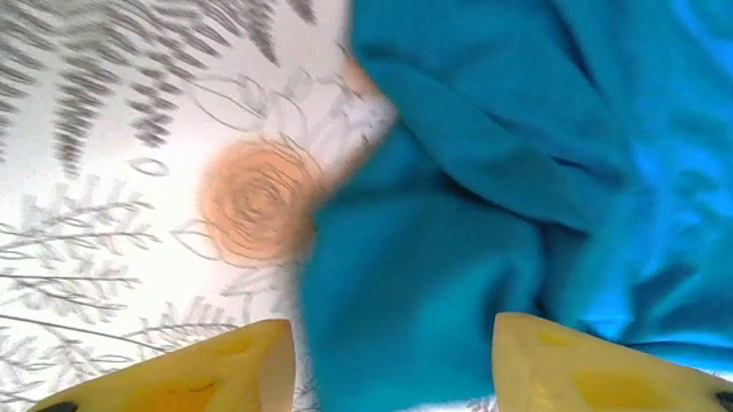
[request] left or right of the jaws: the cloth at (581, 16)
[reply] Right
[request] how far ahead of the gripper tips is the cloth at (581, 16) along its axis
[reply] 15 centimeters
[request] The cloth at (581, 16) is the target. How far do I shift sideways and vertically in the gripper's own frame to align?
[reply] Right 8 centimeters; up 3 centimeters
